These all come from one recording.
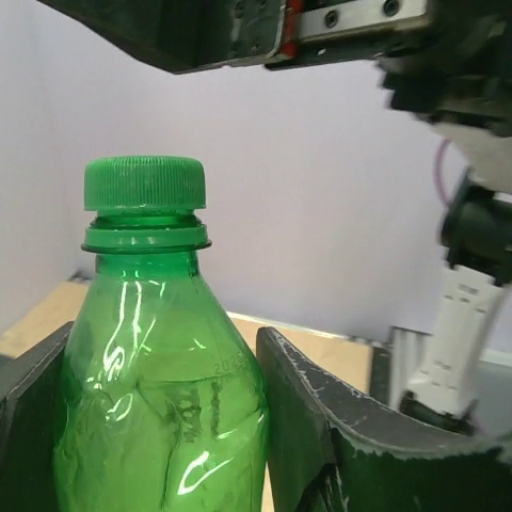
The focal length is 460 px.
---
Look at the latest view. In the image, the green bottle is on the left.
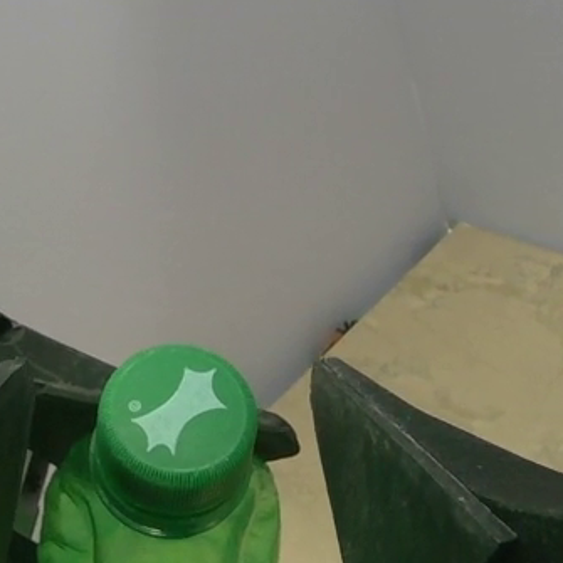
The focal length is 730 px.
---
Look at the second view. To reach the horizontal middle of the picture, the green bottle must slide right.
